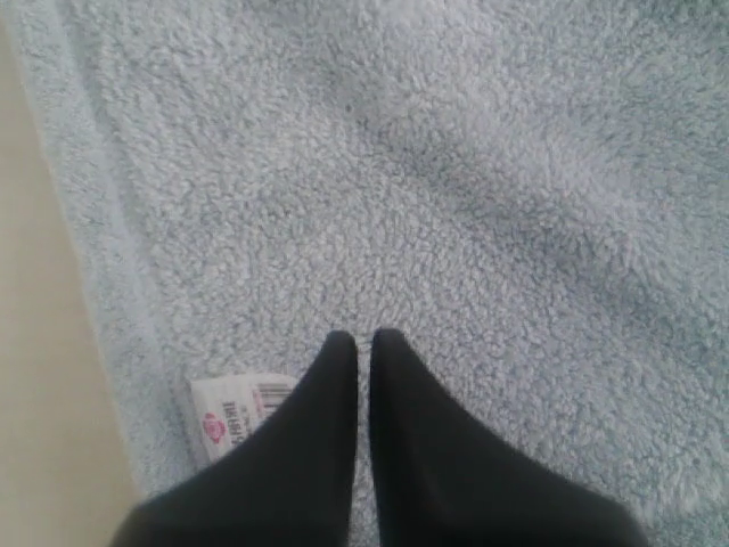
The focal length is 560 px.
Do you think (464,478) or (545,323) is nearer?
(464,478)

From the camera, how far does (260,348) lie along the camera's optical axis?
0.17 meters

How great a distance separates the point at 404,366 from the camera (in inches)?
3.82

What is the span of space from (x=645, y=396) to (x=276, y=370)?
4.19 inches

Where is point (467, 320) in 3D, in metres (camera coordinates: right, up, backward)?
(0.031, -0.021, -0.164)

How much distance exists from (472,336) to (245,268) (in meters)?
0.07

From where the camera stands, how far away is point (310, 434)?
7.5 centimetres

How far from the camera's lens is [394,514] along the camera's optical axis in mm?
74

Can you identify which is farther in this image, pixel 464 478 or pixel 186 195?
pixel 186 195

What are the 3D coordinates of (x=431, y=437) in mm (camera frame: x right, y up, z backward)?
(9, -25, -74)

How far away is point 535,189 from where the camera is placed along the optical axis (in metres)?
0.16

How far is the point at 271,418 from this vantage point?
0.264 ft

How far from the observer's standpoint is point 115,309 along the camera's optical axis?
17.0cm

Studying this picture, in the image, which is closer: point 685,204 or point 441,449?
point 441,449

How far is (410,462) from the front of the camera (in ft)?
0.22

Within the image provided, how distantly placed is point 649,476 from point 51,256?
18.9 cm

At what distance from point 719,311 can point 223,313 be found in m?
0.14

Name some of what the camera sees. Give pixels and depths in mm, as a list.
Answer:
- label [234, 416]: 169 mm
